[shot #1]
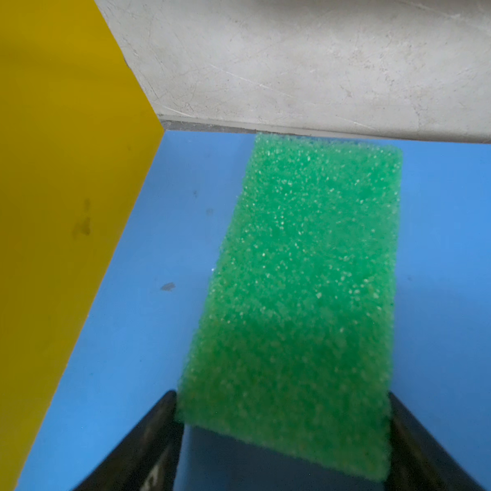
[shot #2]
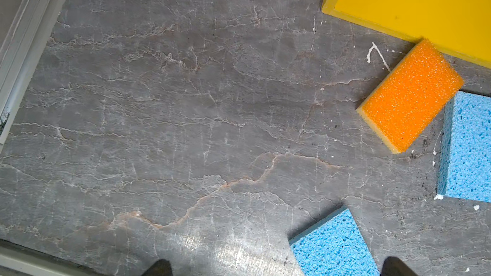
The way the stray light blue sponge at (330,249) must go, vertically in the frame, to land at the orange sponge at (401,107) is up.
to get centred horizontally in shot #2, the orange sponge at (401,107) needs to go left.
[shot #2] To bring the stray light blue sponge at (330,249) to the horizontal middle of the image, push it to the left.
